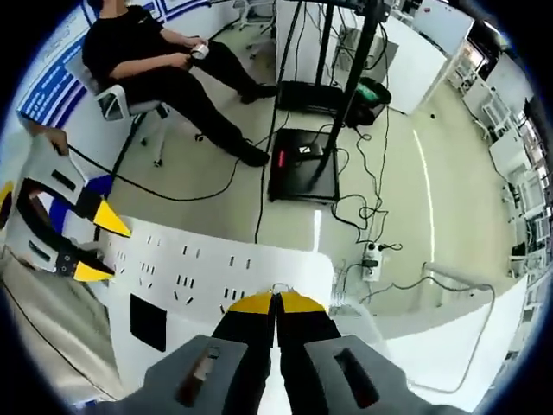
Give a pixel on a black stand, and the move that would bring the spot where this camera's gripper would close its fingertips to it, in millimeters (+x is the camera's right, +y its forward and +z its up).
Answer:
(353,85), offset (229, 301, 444)

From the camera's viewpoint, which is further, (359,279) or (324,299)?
(359,279)

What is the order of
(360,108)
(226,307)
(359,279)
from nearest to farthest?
1. (226,307)
2. (359,279)
3. (360,108)

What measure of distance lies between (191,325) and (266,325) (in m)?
0.104

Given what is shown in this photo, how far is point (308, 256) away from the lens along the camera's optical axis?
134 mm

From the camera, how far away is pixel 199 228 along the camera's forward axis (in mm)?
943

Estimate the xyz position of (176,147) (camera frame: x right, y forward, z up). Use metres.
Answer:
(-0.693, 1.081, 0.440)

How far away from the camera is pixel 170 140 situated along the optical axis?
110.3 centimetres

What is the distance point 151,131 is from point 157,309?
155.9 cm

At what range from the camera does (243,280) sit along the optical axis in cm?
12.6

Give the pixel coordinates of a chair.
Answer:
(114, 103)

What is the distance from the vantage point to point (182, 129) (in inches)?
44.38

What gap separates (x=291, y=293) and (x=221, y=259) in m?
0.058

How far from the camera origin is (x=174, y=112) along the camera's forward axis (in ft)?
3.886

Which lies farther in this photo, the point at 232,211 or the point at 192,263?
the point at 232,211

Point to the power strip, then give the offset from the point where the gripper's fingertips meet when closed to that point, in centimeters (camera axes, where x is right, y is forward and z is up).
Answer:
(216, 264), offset (-5.7, 0.3, 1.4)

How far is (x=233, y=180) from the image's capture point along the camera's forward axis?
1009 mm

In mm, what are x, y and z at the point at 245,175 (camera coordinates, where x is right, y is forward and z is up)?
(-172, 1014, 201)

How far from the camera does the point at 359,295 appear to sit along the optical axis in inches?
31.38

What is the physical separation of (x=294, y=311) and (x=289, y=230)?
2.730ft

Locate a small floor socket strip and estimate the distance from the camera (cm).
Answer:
(371, 259), 80.3 cm
